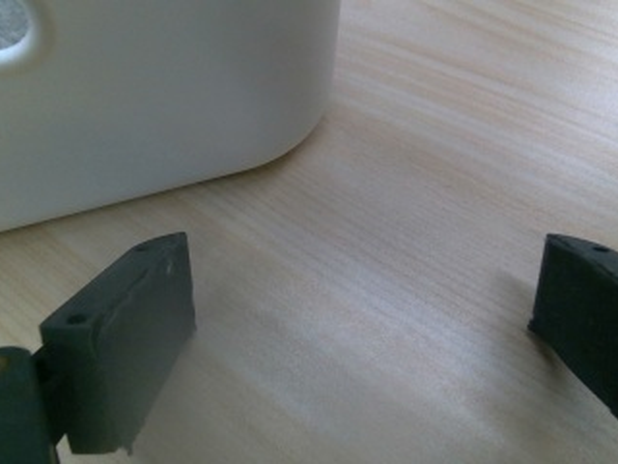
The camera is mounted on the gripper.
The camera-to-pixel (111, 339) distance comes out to 0.06 m.
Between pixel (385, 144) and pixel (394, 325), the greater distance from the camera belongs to pixel (385, 144).
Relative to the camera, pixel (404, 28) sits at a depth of 0.15 m.
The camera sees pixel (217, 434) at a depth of 0.09 m.
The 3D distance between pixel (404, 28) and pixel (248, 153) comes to 0.08 m.
